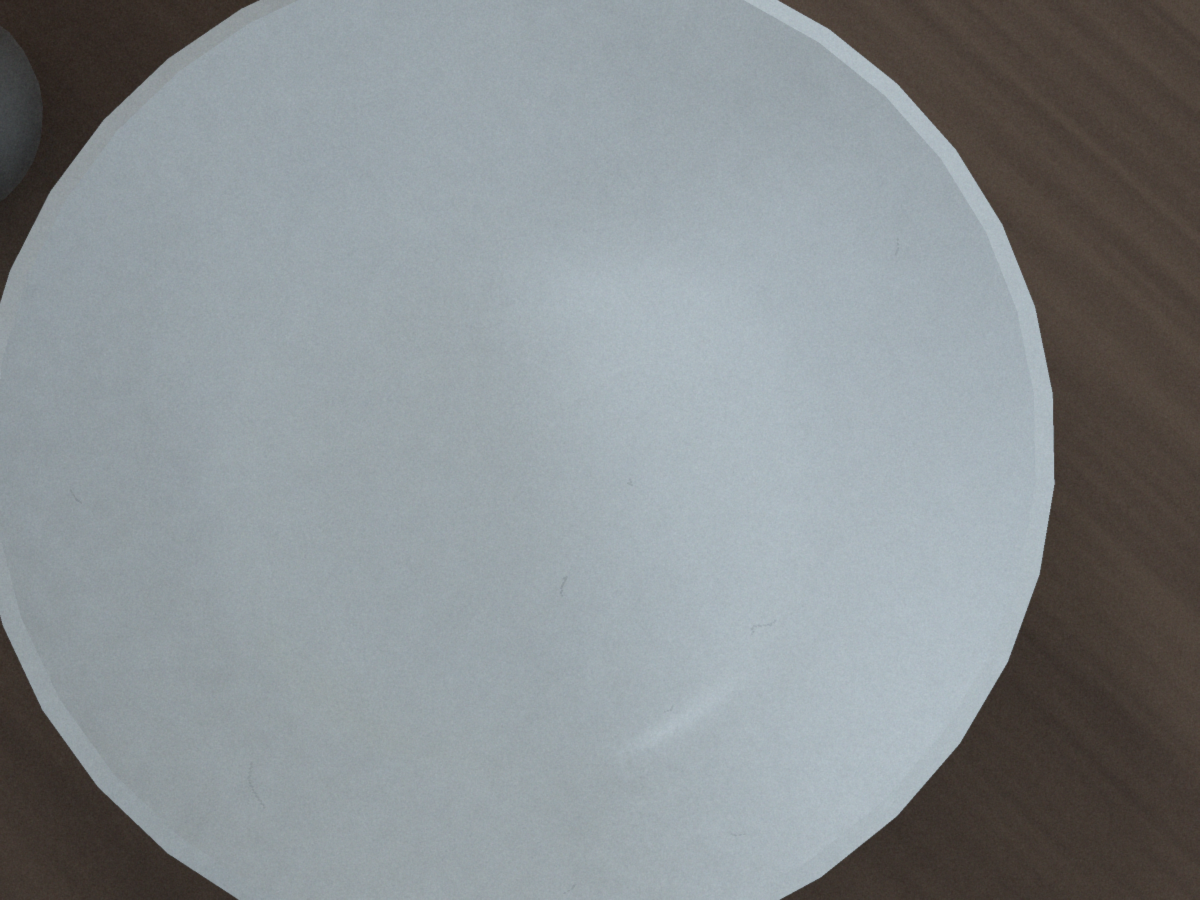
distance the bowl seen at 517,451 to pixel 67,469 (millimeters):
77
the bowl seen at 517,451 distance from viewpoint (millimeters):
416
pixel 278,18 distance from viewpoint (millimeters):
403
pixel 32,18 range from camera (millimeters):
444
pixel 912,106 observed depth (millimeters):
397
